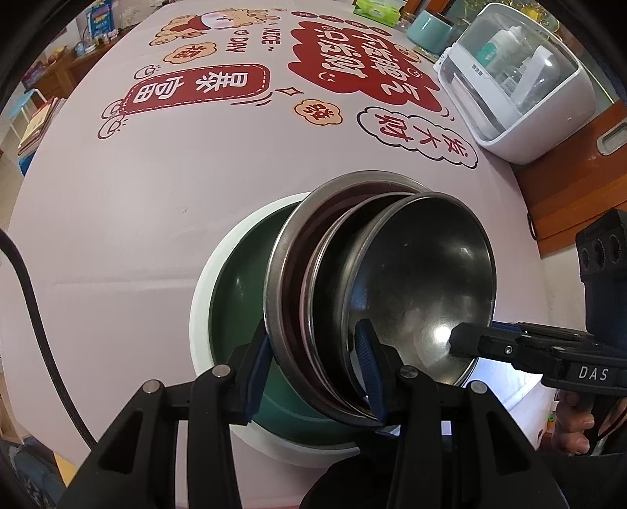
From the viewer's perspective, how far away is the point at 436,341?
0.437 feet

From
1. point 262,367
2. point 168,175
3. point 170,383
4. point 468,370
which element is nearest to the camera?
point 262,367

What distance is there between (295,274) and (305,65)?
0.340 m

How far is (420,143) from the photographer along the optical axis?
27.0 centimetres

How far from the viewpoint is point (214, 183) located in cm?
19.7

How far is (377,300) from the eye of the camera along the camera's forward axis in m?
0.132

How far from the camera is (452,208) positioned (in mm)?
112

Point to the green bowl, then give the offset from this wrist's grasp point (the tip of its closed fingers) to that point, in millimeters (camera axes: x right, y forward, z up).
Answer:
[238,298], offset (-48, 23, 14)

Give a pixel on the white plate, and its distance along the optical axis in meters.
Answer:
[203,298], 0.156 meters

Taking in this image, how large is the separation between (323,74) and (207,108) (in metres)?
0.175

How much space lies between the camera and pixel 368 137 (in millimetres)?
250

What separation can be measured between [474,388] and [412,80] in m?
0.489

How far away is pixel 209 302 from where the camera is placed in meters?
0.154

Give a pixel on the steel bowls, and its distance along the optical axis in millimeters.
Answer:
[423,282], 138 millimeters

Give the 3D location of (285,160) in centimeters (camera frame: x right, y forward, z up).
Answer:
(-2.6, 21.7, 10.3)

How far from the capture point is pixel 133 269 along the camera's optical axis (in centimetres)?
16.4

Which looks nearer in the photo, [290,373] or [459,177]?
[290,373]

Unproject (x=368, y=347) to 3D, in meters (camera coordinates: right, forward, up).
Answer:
(0.023, 0.094, -0.034)

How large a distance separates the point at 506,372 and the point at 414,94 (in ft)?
1.492

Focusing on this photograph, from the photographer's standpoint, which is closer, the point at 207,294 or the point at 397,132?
the point at 207,294
